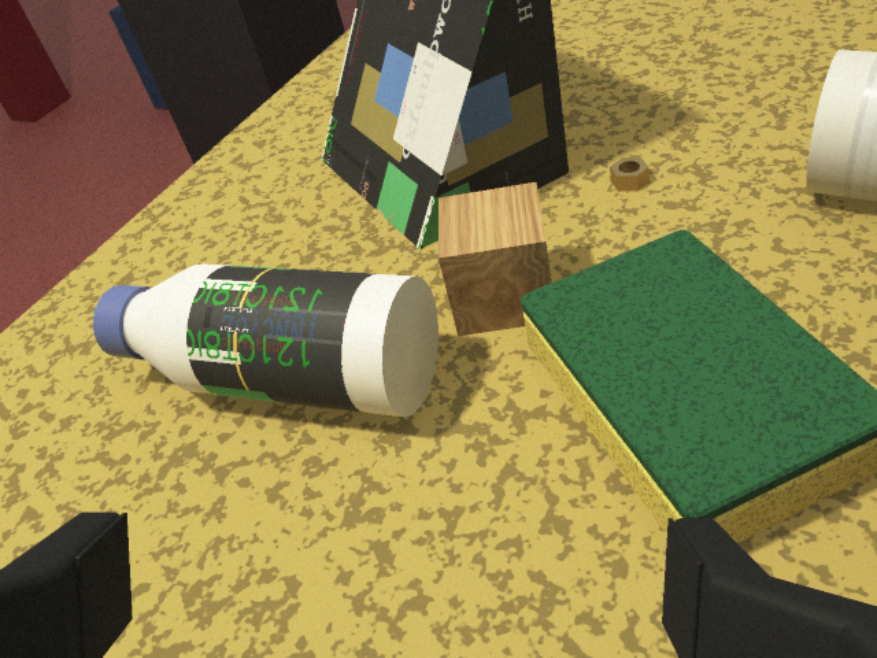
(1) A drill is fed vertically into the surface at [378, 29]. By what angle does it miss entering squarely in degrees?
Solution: 58 deg
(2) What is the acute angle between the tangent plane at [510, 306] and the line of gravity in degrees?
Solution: 0 deg
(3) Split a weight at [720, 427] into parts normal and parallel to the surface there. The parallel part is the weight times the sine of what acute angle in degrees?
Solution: 0 deg
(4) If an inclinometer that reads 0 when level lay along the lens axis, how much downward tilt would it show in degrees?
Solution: 41 deg
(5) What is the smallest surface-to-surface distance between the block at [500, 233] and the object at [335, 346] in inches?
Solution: 0.3 in
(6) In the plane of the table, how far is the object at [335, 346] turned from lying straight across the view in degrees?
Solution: 18 deg
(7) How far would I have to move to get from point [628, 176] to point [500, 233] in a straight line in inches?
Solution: 4.0 in
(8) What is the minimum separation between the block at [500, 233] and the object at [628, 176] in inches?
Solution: 2.3 in
